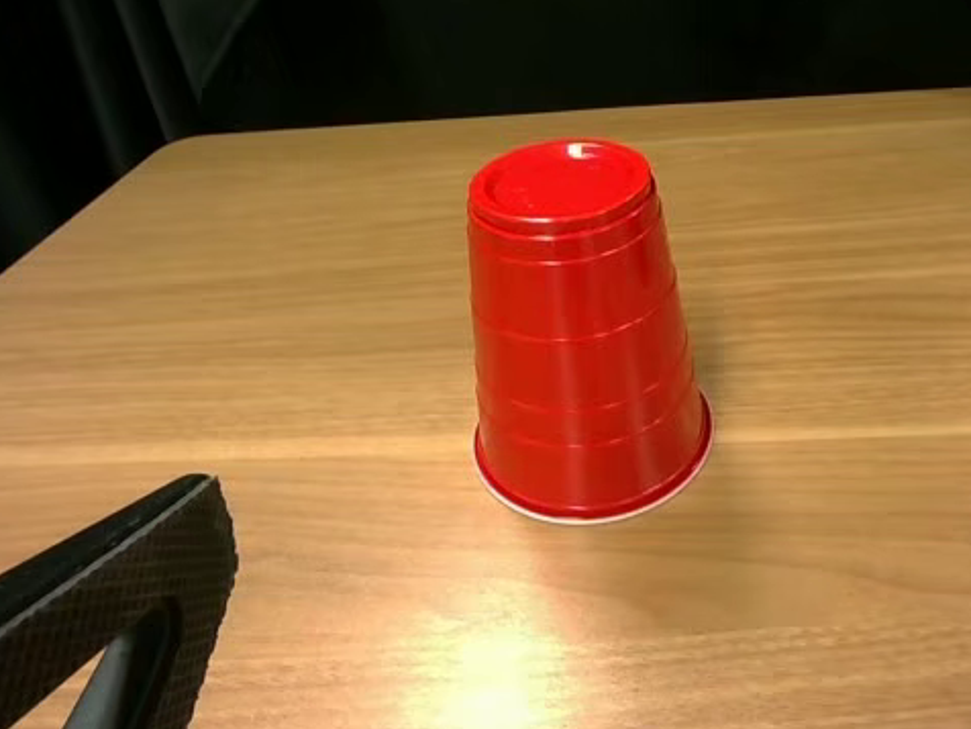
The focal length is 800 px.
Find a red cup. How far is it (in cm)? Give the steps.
Position in the image: (596, 419)
Edge pixels: (582, 142), (596, 522)
Apparent size = sqrt((596 - 582)**2 + (522 - 142)**2) = 380 px
Physical size ~ 13.5 cm
Distance from the camera = focal length * physical size / apparent size = 800 * 13.5 / 380 = 28.4 cm
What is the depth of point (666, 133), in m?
0.566
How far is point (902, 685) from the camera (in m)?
0.224
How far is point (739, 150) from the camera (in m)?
0.532
